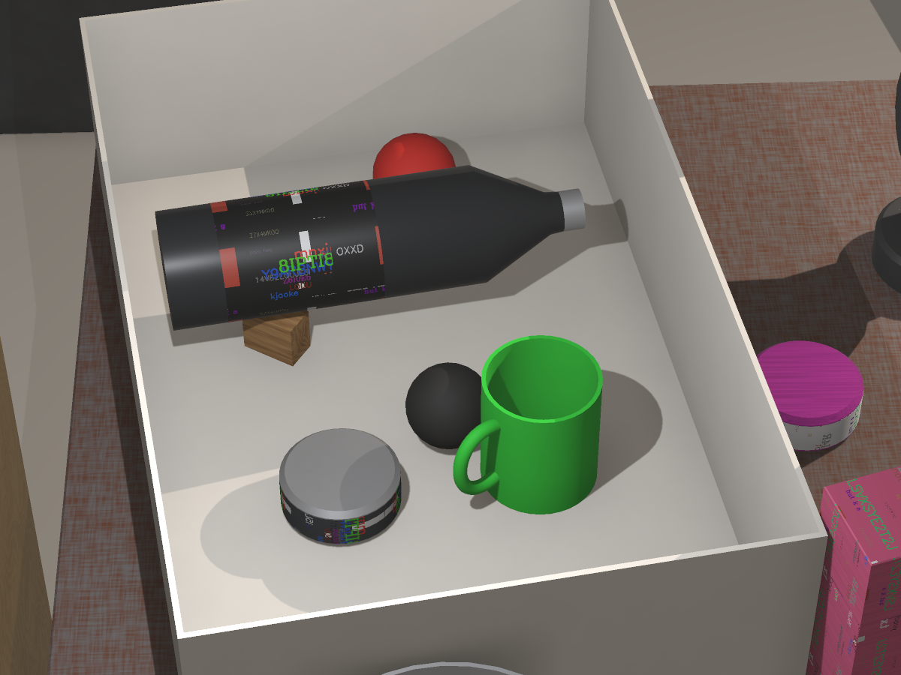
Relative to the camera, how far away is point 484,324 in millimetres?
1919

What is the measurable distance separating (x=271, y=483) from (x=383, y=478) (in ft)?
0.30

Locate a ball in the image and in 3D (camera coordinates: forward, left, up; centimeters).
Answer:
(444, 404), at (178.7, 0.4, -4.7)

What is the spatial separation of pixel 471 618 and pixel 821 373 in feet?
1.37

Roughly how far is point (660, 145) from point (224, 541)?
1.382 feet

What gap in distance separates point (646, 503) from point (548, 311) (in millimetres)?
203

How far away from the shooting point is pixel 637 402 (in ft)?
6.11

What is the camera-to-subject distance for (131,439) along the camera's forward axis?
184.1 cm

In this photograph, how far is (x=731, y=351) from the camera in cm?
170.9

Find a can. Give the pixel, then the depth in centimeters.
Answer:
[340,486], 175.9 centimeters

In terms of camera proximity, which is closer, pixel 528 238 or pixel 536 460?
pixel 536 460

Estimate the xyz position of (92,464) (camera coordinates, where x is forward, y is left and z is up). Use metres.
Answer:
(1.824, 0.257, -0.091)

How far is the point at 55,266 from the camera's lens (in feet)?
10.27

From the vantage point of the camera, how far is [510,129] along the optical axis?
81.60 inches

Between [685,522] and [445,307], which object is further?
[445,307]

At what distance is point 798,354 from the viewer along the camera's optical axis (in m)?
1.85

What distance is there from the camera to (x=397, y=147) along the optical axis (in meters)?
1.96

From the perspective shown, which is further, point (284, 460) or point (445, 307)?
point (445, 307)

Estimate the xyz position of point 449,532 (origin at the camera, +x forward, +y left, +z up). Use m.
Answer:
(1.775, 0.001, -0.136)
